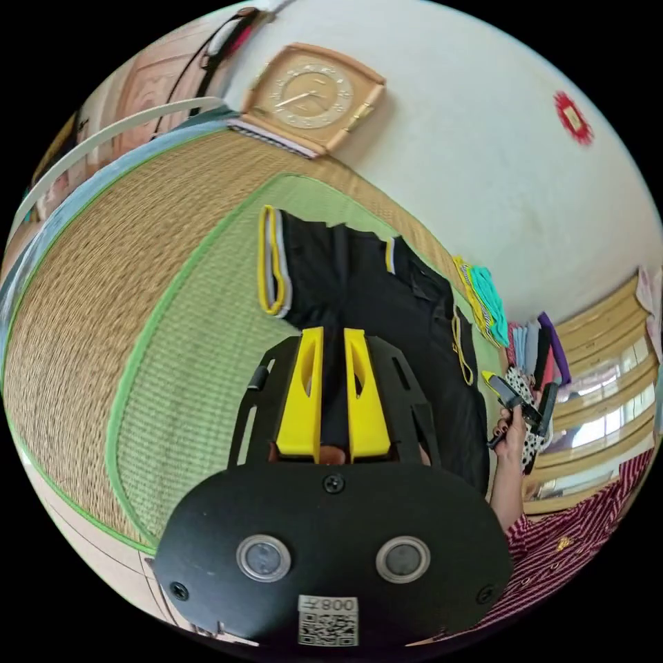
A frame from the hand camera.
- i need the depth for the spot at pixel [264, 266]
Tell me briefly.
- Approximately 285 millimetres.
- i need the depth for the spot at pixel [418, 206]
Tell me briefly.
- Approximately 777 millimetres.
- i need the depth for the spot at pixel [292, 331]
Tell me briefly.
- Approximately 297 millimetres.
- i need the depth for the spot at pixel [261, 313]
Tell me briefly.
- Approximately 281 millimetres.
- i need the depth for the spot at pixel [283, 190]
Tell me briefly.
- Approximately 396 millimetres.
